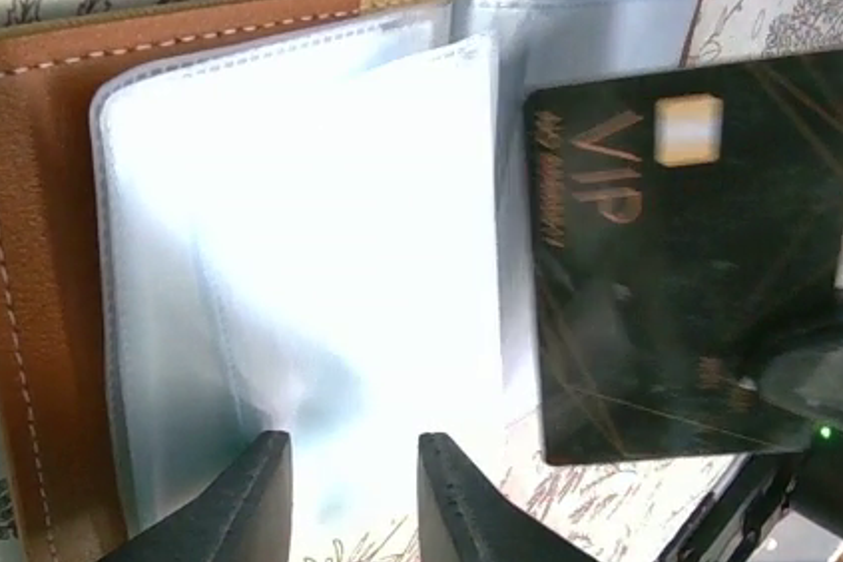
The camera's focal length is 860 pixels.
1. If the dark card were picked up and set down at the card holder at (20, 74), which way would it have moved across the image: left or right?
left
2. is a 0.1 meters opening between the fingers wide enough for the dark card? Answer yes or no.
Yes
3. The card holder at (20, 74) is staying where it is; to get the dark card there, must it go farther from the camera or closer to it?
closer
